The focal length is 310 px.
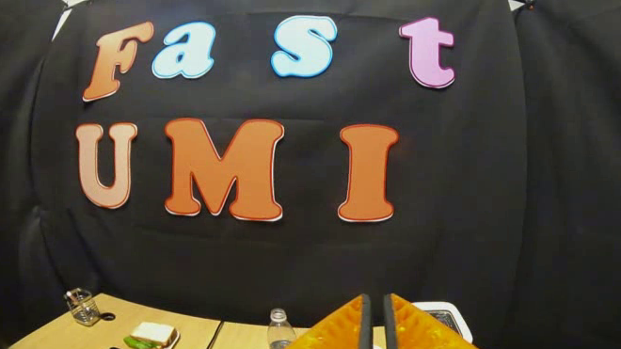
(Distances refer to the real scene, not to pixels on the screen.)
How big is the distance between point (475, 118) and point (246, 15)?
848 millimetres

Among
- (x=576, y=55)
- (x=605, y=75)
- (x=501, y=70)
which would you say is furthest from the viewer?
(x=501, y=70)

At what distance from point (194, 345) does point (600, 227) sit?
3.730 ft

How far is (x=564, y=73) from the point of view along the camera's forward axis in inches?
26.10

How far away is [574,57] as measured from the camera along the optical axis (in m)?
0.611

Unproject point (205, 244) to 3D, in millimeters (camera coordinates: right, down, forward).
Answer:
(-315, 228, 830)

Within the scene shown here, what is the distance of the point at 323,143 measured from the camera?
2.746ft

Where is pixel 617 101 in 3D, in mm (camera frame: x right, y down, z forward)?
(816, -228, 468)

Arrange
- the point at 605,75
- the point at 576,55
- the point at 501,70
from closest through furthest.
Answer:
the point at 605,75, the point at 576,55, the point at 501,70

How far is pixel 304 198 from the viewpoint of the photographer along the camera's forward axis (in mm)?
838

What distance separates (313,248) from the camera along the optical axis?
84.8cm

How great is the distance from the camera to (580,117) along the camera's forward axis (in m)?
0.613

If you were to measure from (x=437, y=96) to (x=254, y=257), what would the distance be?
0.784m

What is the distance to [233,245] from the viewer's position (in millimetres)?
834

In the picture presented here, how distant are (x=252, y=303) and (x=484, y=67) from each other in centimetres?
116.6

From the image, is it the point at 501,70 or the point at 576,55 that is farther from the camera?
the point at 501,70

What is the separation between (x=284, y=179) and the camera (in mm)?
832

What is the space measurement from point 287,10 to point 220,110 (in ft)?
1.392

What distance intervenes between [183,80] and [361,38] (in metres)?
0.575

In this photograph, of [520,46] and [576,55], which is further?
[520,46]

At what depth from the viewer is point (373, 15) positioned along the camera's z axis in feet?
2.766

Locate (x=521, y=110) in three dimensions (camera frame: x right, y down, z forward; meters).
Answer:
(0.714, -0.252, 0.829)

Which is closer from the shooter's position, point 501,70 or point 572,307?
point 572,307
